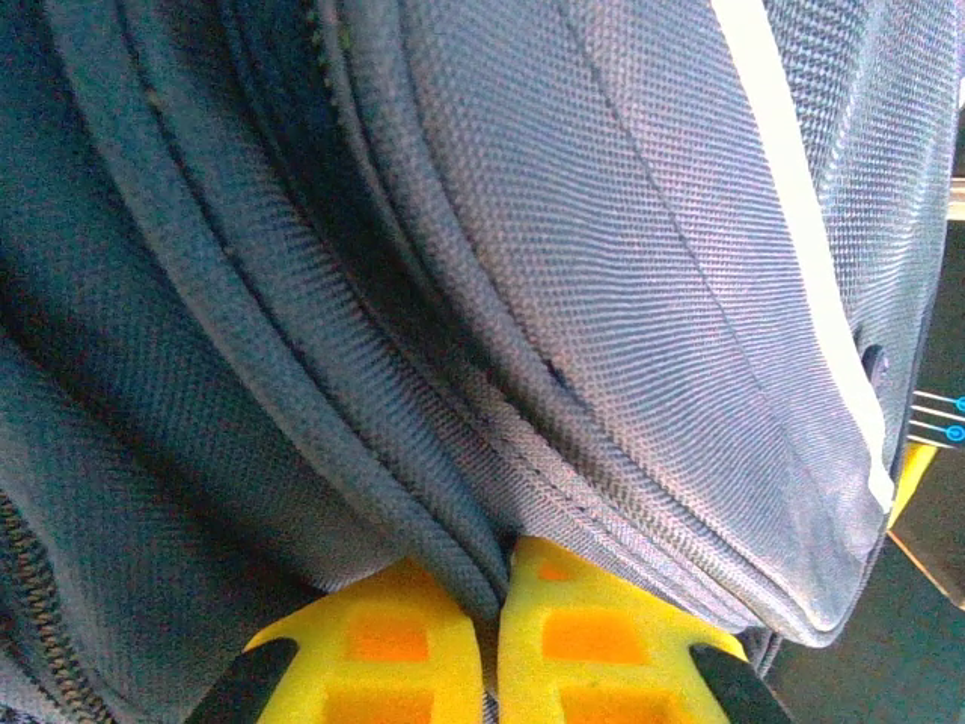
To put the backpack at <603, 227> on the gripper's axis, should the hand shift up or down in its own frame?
The gripper should go up.
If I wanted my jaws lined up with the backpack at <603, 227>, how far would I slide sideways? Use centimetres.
My estimate is 1.4 centimetres right.
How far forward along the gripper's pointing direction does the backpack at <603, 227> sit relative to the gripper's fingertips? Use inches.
The backpack at <603, 227>: 0.3 inches.
